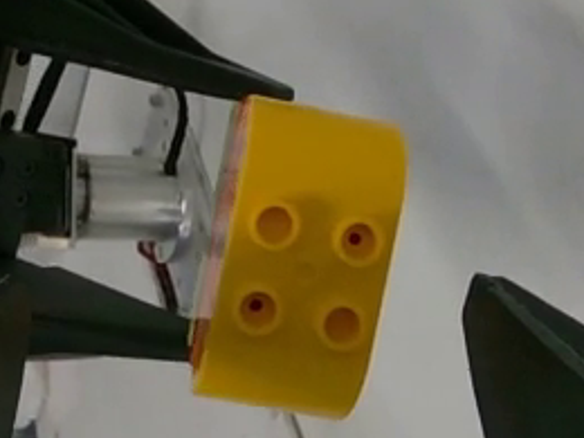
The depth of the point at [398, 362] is 43 cm.
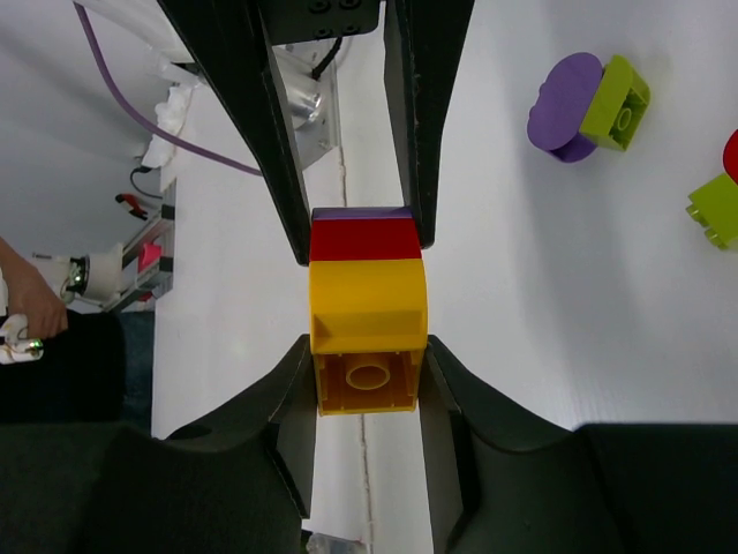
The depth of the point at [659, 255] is 27 cm.
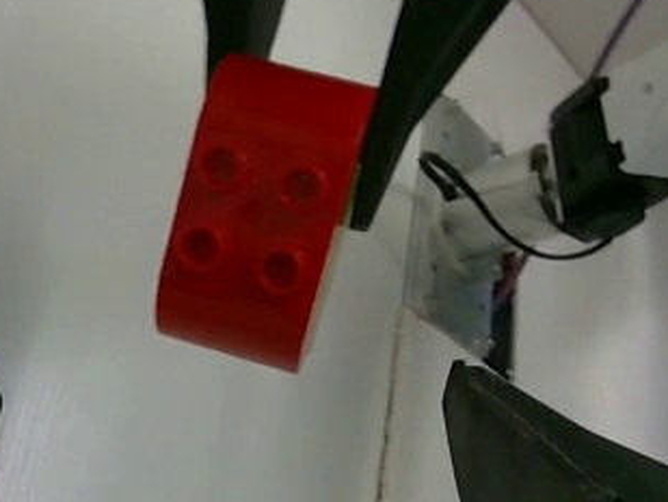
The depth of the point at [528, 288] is 70 cm.
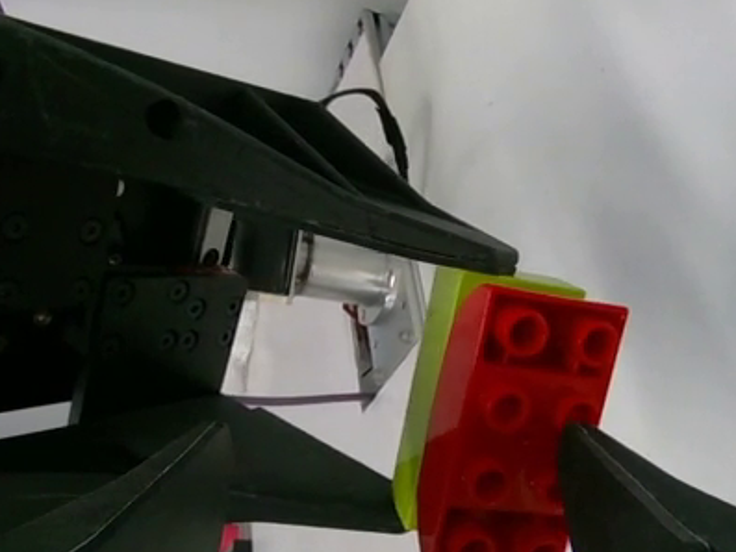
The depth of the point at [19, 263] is 16 cm.
